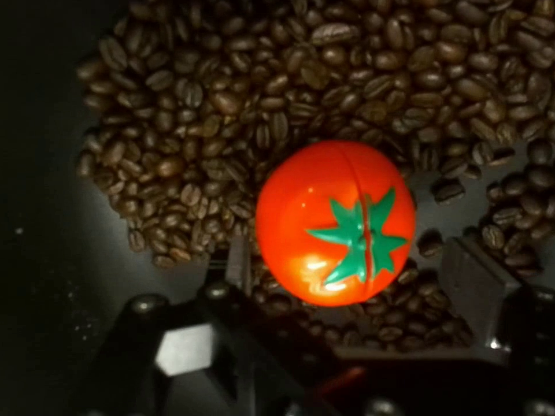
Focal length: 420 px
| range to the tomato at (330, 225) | 0.13 m. |
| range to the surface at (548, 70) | 0.15 m. |
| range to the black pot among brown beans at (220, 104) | 0.16 m. |
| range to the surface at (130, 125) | 0.17 m. |
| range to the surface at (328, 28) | 0.14 m. |
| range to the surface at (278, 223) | 0.14 m. |
